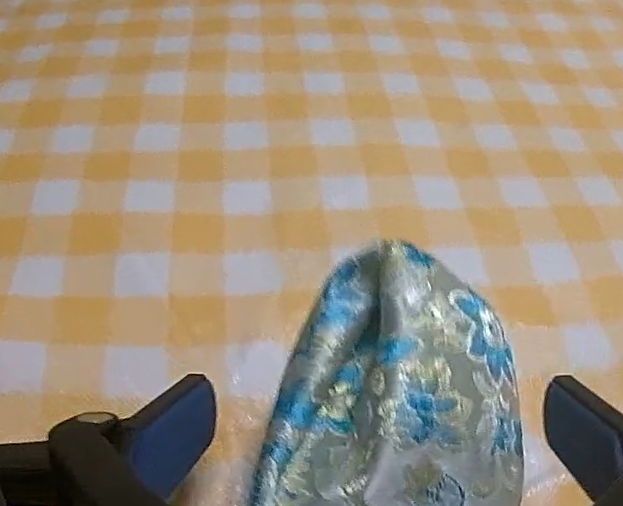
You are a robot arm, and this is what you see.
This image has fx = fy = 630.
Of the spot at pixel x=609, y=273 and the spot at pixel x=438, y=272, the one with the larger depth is the spot at pixel x=609, y=273.
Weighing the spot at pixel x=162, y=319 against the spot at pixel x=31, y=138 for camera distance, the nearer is the spot at pixel x=162, y=319.
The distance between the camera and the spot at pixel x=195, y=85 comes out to 29.6 cm.
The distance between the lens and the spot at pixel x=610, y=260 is 23.8 cm.
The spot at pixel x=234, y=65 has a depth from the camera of 31.1 cm.
